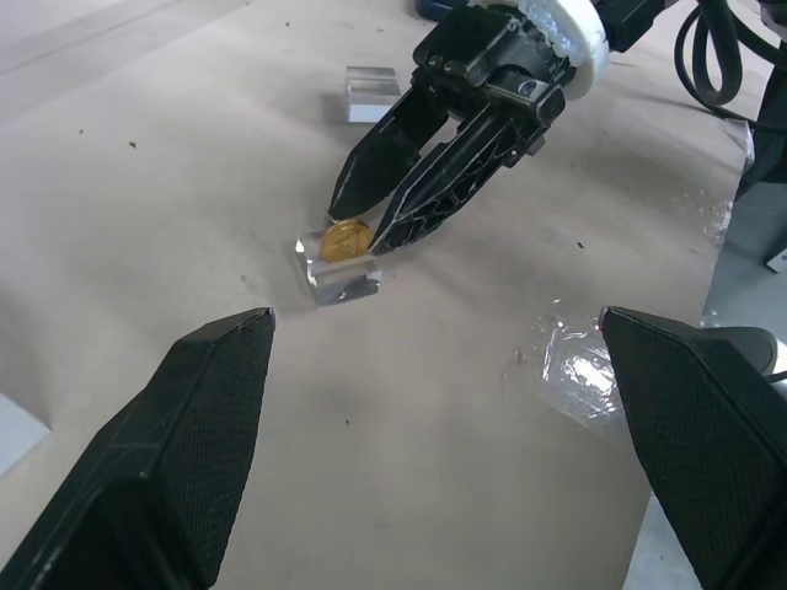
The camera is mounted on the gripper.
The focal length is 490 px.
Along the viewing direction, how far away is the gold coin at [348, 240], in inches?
8.3 inches
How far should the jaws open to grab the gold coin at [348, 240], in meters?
0.016 meters
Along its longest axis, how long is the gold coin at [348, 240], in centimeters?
2.3 centimeters
